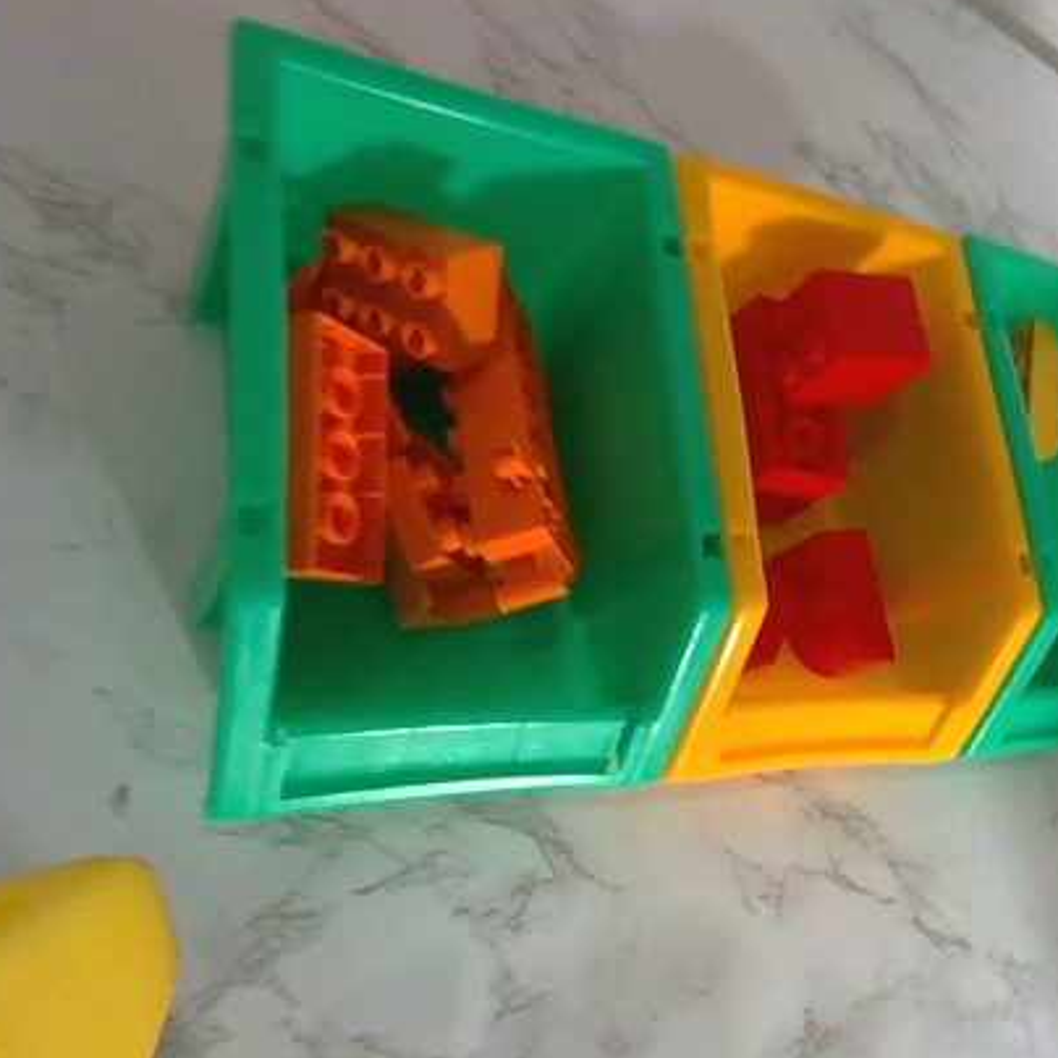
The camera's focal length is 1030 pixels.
Where along the depth axis is the yellow-orange bin at (930, 491), counting from the camera, in mm? Return JSON.
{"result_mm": 356}
The length of the green bin at (302, 687) is what, in mm? Return JSON.
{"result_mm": 181}
I'd like to know the distance between the green bin at (302, 687) and the yellow-orange bin at (930, 491). (Unit: mm) Return JSON.
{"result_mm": 215}
